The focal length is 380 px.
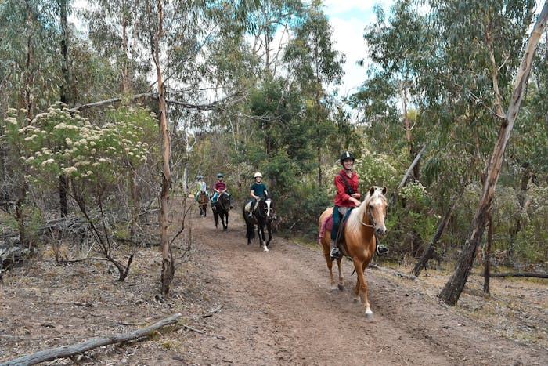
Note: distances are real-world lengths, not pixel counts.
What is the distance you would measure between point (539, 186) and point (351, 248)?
617 inches

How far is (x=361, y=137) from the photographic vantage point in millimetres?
20078

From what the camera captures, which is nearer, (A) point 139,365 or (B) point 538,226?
(A) point 139,365

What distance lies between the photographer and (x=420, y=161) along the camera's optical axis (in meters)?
18.0

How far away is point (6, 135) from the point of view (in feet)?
21.6

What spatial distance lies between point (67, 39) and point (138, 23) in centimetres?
347

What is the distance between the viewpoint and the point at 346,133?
18984 millimetres

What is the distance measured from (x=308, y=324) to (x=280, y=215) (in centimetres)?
1078

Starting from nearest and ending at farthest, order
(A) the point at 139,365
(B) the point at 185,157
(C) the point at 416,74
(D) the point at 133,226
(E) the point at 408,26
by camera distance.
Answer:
(A) the point at 139,365
(D) the point at 133,226
(B) the point at 185,157
(C) the point at 416,74
(E) the point at 408,26

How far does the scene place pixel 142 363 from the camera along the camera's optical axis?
13.7ft

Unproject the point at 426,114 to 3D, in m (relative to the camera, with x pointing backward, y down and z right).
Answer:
(-12.82, -2.29, 5.11)

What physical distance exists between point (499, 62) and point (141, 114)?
931 centimetres

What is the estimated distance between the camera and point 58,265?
25.5 ft

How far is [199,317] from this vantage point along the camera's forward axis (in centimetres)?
588

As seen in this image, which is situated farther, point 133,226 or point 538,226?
point 538,226

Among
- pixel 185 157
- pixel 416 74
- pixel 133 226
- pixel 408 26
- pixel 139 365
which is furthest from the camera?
pixel 408 26

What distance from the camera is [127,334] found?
4523mm

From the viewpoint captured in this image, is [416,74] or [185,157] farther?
[416,74]

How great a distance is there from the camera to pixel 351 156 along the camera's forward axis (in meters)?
7.13

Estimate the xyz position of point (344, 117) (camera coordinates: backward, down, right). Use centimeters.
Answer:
(-1891, -325, 347)

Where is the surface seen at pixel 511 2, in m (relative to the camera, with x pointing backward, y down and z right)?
(-9.92, -4.68, 6.17)

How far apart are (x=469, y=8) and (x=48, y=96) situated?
431 inches

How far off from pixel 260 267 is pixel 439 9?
8883 millimetres
